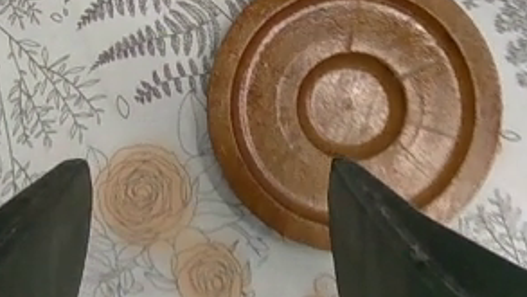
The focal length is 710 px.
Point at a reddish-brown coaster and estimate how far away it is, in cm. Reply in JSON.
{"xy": [355, 63], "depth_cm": 27.2}
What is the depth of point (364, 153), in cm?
26.9
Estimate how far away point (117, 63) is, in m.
0.29
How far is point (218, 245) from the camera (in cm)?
27.5
